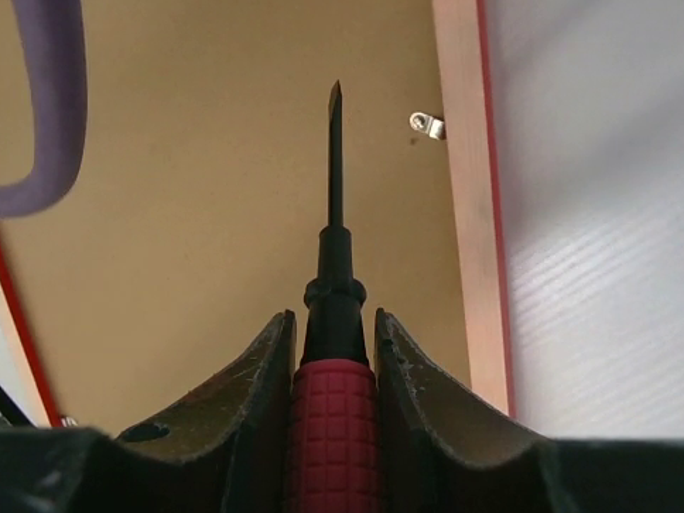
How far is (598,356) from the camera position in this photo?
240mm

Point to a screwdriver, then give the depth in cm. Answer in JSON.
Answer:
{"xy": [331, 458], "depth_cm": 10.7}

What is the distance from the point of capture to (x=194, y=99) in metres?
0.27

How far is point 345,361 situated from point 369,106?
0.478 ft

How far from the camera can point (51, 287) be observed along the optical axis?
0.36m

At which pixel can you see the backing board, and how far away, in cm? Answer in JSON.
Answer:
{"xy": [211, 163], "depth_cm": 27.9}

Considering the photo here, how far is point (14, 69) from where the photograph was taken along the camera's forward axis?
0.31 metres

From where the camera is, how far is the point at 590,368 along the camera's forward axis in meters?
0.24

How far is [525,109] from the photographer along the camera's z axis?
0.22 m

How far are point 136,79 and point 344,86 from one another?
0.373 feet

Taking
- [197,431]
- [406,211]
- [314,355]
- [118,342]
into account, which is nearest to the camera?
[197,431]

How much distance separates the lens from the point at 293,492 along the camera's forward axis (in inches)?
4.22

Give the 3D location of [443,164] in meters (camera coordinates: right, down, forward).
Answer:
(0.043, -0.039, 0.232)

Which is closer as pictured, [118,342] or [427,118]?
[427,118]

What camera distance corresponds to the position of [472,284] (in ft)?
0.79

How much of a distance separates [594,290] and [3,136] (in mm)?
336

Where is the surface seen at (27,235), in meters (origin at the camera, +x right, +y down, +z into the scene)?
(-0.201, -0.014, 0.354)

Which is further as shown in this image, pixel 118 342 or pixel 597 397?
pixel 118 342

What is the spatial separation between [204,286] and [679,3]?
0.25 meters
